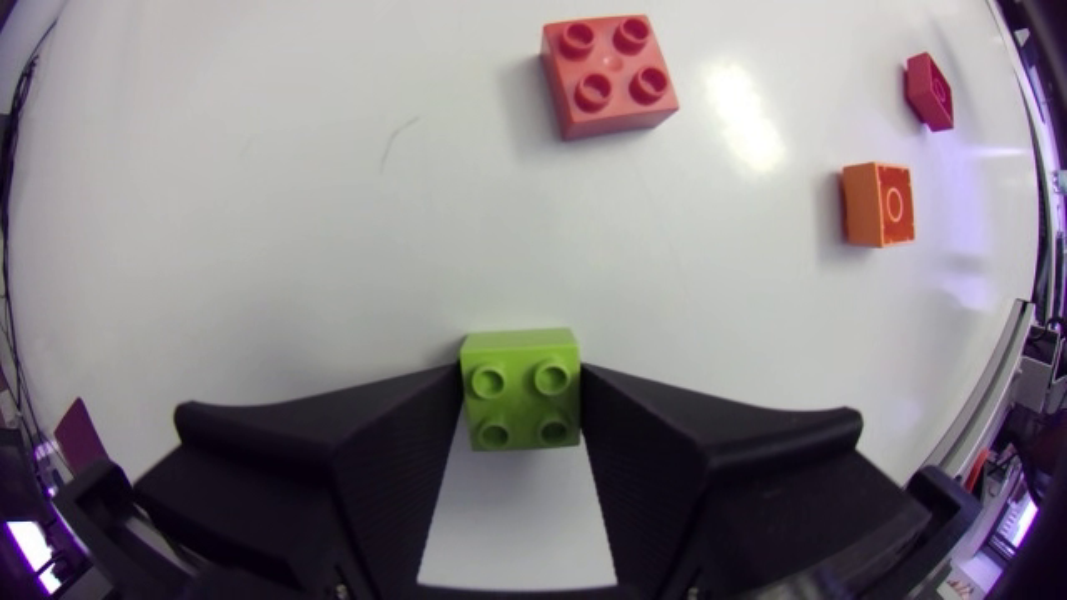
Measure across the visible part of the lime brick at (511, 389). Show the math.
Real span ≈ 3.0 cm
Edges: (464, 392), (578, 387)
Span in the image = sqrt((578 - 464)^2 + (392 - 387)^2) = 114 px
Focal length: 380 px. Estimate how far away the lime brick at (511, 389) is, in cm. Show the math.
Distance from the camera = focal length * real span / span in the image = 380 * 3.0 / 114 = 10.0 cm
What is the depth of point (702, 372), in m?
0.116
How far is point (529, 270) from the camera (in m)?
0.113
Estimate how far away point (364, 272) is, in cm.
11.4
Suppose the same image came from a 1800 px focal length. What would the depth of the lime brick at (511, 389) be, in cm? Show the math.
Distance from the camera = focal length * real span / span in the image = 1800 * 3.0 / 114 = 47.4 cm
